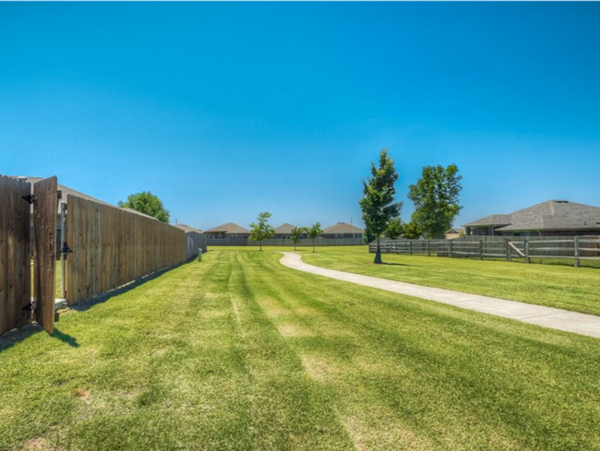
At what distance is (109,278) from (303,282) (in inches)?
223

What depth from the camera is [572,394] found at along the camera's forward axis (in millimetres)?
3123

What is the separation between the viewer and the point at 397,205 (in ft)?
68.3

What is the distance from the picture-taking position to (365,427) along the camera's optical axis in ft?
8.48

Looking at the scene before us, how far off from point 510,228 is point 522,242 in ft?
54.2

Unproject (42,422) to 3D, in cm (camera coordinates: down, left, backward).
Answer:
(153, 199, -259)

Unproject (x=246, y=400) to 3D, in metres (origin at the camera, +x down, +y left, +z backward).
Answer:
(1.56, 0.48, -2.96)

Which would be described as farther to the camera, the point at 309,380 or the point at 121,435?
the point at 309,380

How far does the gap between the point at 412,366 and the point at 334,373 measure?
0.91 m

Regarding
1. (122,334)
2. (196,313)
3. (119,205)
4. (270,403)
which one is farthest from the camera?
(119,205)

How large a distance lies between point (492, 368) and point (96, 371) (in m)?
4.28

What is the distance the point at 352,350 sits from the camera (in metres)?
4.29

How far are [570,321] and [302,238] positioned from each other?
69.8m

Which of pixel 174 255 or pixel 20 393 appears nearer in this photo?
pixel 20 393

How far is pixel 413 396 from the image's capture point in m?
3.08

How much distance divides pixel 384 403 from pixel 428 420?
0.39 meters

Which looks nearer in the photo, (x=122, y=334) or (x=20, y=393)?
(x=20, y=393)

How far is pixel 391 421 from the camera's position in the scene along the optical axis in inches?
105

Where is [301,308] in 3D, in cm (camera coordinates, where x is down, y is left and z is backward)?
(172, -3, -691)

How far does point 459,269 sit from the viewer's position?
15.2 meters

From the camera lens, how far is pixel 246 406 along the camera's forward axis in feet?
9.43

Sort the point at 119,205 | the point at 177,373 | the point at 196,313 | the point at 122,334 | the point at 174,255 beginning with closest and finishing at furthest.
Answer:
the point at 177,373 → the point at 122,334 → the point at 196,313 → the point at 174,255 → the point at 119,205

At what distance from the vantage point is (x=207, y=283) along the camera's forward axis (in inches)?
416
